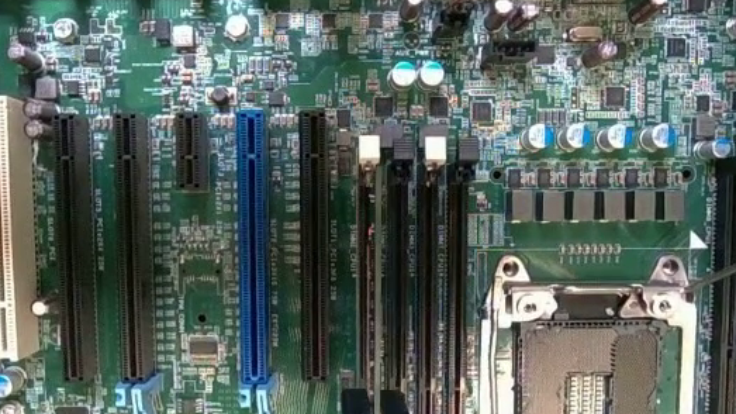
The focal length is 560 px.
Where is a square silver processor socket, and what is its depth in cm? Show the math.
Position in the image: (591, 392)
Opposite edges: (478, 372), (695, 376)
Apparent size = √((695 - 478)² + (376 - 372)²) = 217 px
True size ≈ 7.7 cm
Distance = focal length · true size / apparent size = 560 · 7.7 / 217 = 19.9 cm
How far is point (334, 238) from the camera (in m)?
0.19
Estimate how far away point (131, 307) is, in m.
0.19
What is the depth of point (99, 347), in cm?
19.4
